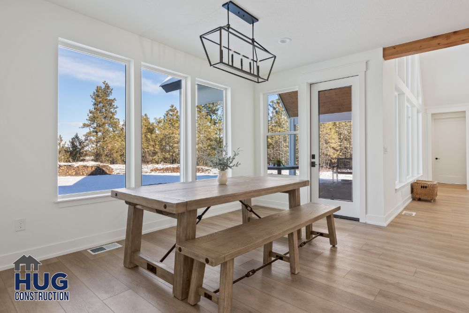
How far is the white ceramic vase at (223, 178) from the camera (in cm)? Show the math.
Opposite edges: (222, 170), (222, 184)
Real span ≈ 15.5 cm
Span in the image = 184 - 170 = 14 px
Focal length ≈ 260 px
Depth = focal length * real span / span in the image = 260 * 15.5 / 14 = 287.9 cm
